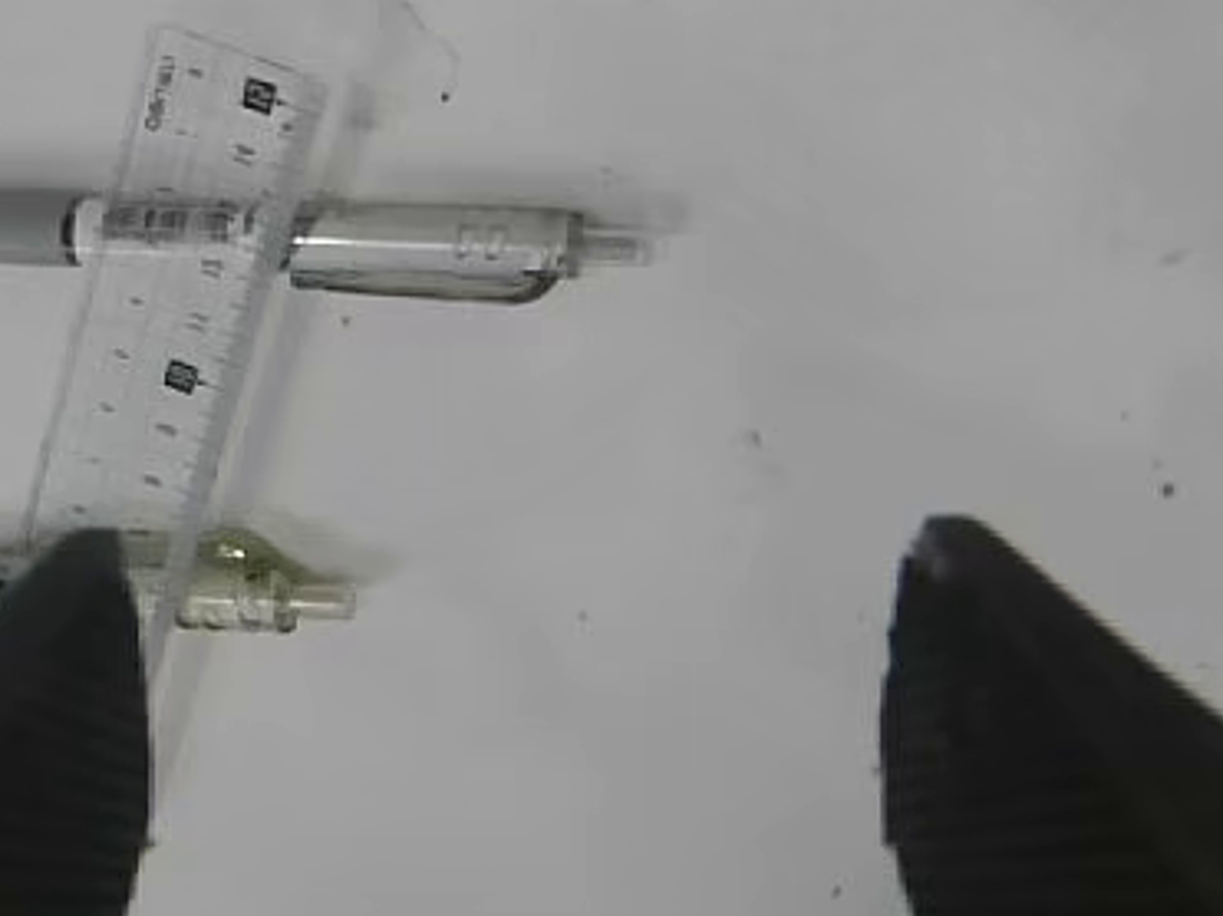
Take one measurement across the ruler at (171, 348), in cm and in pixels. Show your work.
Real span ≈ 3.1 cm
Opposite edges: (77, 322), (245, 370)
Apparent span = √((245 - 77)² + (370 - 322)²) = 175 px
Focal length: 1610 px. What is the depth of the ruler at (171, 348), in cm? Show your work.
Distance = focal length · real span / apparent span = 1610 · 3.1 / 175 = 28.5 cm
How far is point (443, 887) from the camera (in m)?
0.300
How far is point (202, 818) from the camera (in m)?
0.305
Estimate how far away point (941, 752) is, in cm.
10.7
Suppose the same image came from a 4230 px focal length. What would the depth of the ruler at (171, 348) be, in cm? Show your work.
Distance = focal length · real span / apparent span = 4230 · 3.1 / 175 = 74.9 cm
